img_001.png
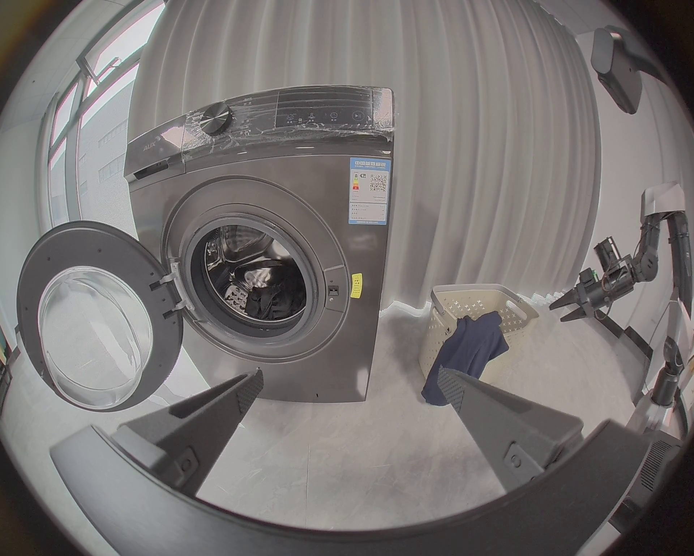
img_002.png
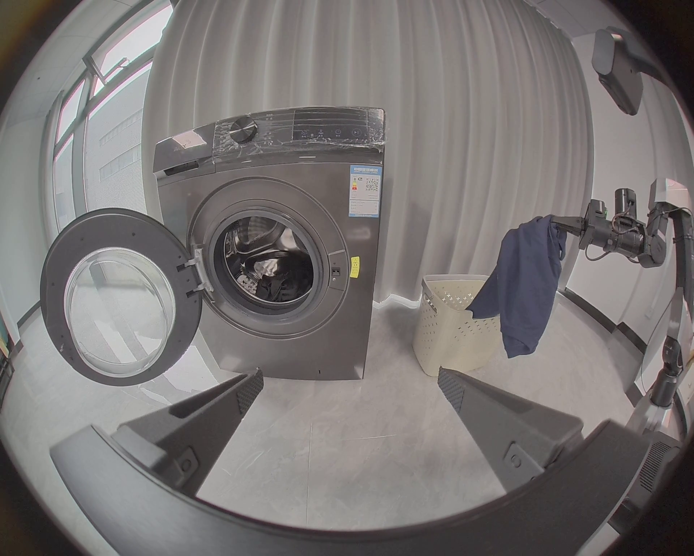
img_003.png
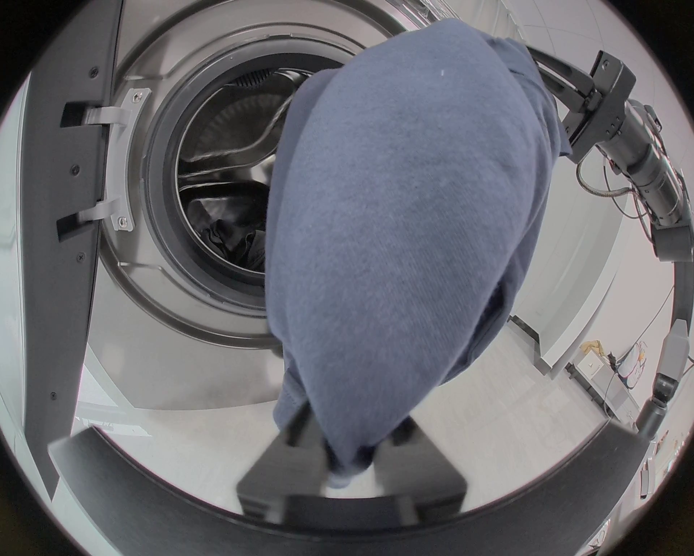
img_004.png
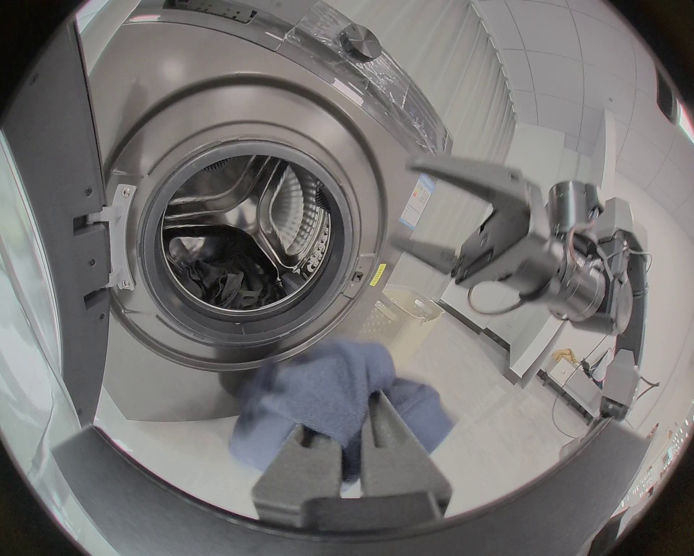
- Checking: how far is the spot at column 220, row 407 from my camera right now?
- 34.7cm.
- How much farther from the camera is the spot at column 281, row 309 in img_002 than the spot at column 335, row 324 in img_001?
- 14.2cm.
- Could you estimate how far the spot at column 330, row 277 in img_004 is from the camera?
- 37.0cm.
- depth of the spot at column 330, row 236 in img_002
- 43.4cm.
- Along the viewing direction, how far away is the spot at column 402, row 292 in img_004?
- 101.5cm.
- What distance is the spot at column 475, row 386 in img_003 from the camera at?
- 69.6cm.
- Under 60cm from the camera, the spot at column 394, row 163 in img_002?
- No.
